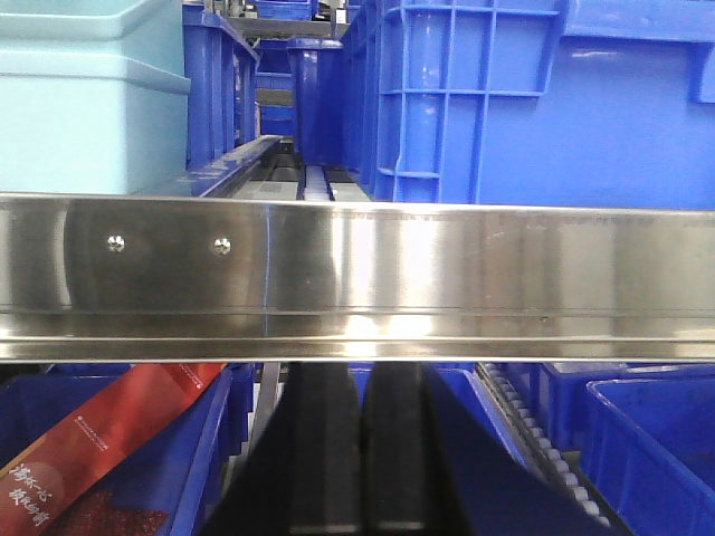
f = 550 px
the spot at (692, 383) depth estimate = 93.8cm.
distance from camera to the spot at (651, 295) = 34.3cm.
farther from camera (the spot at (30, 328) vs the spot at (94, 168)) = The spot at (94, 168).
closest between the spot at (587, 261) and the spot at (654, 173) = The spot at (587, 261).
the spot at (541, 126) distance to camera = 37.1cm.
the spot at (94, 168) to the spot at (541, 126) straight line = 31.0cm.
